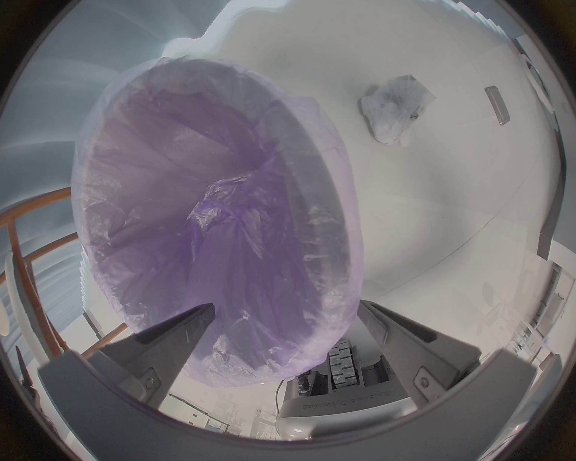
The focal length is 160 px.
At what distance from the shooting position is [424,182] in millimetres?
241

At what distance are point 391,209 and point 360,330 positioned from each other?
326 mm

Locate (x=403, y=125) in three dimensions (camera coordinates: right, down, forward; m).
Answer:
(0.182, -0.163, 0.177)

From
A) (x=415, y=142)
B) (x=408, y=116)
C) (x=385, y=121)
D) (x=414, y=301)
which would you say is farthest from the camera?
(x=414, y=301)

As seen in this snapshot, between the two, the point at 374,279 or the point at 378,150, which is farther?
the point at 374,279

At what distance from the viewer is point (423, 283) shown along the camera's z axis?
29.4 centimetres

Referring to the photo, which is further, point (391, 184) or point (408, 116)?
point (391, 184)

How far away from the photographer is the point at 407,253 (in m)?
0.284

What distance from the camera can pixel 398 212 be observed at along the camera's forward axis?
0.266 meters

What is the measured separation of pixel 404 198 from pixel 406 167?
6.1 centimetres

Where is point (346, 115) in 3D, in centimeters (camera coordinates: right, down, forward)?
(10.9, -21.0, 23.2)

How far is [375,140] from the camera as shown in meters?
0.238

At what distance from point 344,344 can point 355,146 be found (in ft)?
1.560

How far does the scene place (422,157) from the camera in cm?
22.9

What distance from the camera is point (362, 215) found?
0.279 m

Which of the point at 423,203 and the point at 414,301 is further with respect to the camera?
the point at 414,301

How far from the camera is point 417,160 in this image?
0.763 ft

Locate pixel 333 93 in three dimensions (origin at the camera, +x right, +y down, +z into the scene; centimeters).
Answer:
(8.7, -25.3, 22.3)

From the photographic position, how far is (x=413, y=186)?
24.8 cm

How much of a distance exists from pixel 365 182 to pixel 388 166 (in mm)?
57

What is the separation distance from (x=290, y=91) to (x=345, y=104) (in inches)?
4.12

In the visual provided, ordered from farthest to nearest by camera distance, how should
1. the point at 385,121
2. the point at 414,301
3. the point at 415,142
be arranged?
1. the point at 414,301
2. the point at 415,142
3. the point at 385,121

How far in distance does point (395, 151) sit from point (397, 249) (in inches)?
7.77
